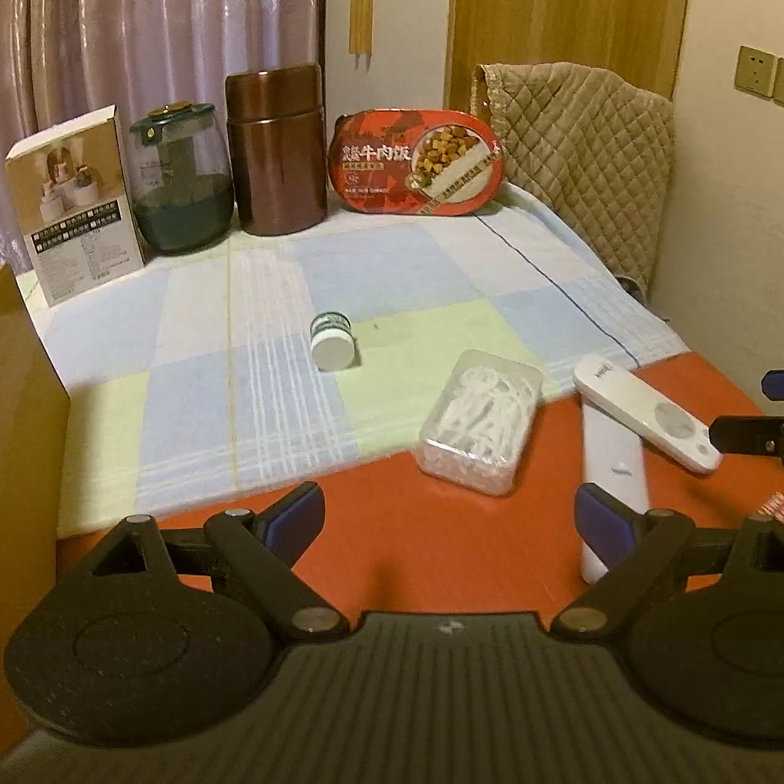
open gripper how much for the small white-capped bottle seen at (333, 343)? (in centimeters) 3.2cm
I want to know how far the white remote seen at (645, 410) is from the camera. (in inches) 11.0in
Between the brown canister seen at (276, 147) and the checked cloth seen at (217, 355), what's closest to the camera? the checked cloth
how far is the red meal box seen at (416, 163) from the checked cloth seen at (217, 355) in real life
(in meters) 0.327m
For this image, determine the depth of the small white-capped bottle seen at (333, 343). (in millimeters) 310mm
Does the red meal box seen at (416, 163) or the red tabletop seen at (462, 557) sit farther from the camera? the red meal box
